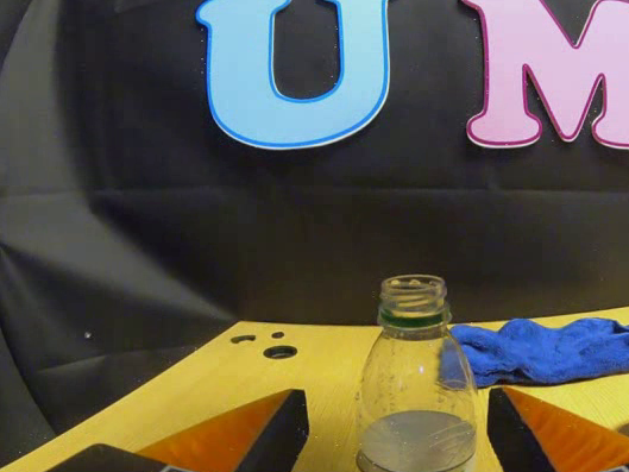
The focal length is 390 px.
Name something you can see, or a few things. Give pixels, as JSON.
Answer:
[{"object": "clear water bottle", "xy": [417, 434]}]

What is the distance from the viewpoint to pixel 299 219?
1.831ft

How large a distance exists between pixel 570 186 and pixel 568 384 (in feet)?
1.048

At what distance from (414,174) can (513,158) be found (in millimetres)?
143

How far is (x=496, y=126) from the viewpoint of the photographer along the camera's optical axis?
447 millimetres

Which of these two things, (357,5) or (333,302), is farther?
(333,302)

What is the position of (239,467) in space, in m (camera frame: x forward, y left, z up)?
(0.091, 0.026, -0.076)

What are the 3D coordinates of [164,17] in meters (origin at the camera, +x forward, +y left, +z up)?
(0.510, 0.277, 0.406)

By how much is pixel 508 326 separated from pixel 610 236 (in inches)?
9.53

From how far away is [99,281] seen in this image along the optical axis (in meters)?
0.618

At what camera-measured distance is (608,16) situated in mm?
360

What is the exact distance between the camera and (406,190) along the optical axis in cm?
50.8

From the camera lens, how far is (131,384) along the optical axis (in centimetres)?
60.2

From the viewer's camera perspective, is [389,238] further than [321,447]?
Yes

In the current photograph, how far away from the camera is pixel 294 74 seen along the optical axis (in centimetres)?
48.5

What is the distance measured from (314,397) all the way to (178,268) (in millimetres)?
348

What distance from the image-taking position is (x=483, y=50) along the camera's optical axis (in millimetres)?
427
